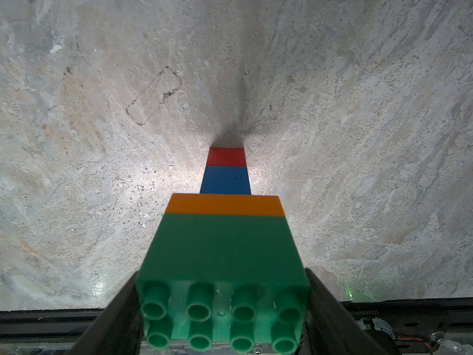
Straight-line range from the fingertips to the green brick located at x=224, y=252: 0.018 m.
